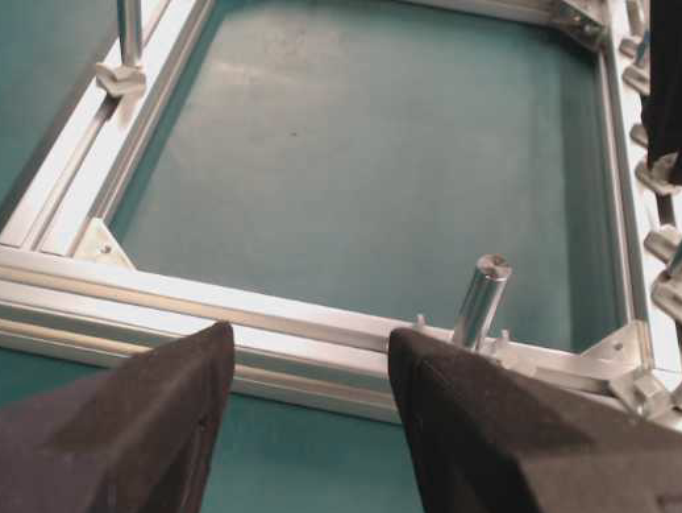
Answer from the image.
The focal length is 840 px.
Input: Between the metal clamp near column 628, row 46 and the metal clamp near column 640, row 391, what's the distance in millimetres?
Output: My estimate is 255 mm.
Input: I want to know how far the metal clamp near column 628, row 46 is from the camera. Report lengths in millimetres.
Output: About 485 mm.
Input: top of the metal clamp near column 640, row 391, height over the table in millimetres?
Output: Its top is 34 mm up.
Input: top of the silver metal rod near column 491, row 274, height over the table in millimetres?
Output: Its top is 73 mm up.
